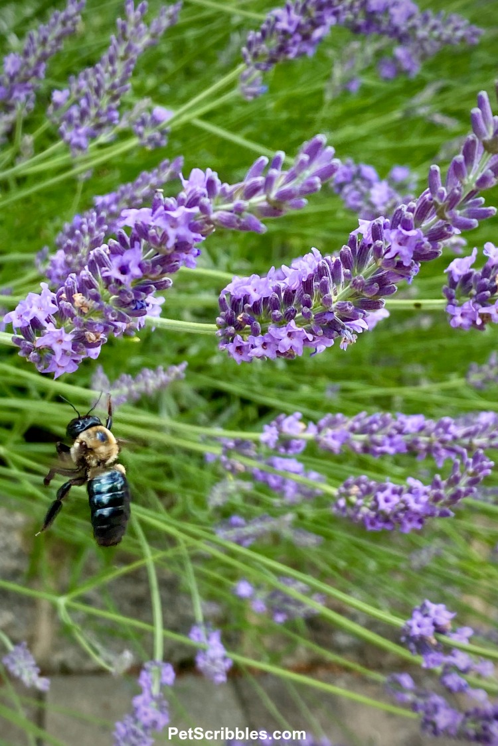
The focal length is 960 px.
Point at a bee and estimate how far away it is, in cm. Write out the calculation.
Position in the image: (95, 476)
Endpoints: (70, 401), (105, 546)
Size in pixels = √((105 − 70)² + (546 − 401)²) = 149 px
True size ≈ 2.6 cm
Distance from the camera = focal length × true size ÷ size in pixels = 960 × 2.6 ÷ 149 = 16.8 cm
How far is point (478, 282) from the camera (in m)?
0.137
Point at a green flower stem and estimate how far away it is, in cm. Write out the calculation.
Position in the image: (251, 661)
Endpoints: (0, 580), (415, 717)
Size in pixels = √((415 − 0)² + (717 − 580)²) = 437 px
True size ≈ 8.6 cm
Distance from the camera = focal length × true size ÷ size in pixels = 960 × 8.6 ÷ 437 = 18.9 cm
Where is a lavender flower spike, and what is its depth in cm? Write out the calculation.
Position in the image: (410, 497)
Endpoints: (334, 512), (491, 471)
Size in pixels = √((491 − 334)² + (512 − 471)²) = 162 px
True size ≈ 2.9 cm
Distance from the camera = focal length × true size ÷ size in pixels = 960 × 2.9 ÷ 162 = 17.2 cm
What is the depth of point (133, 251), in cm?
12.1
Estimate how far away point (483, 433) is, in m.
0.181
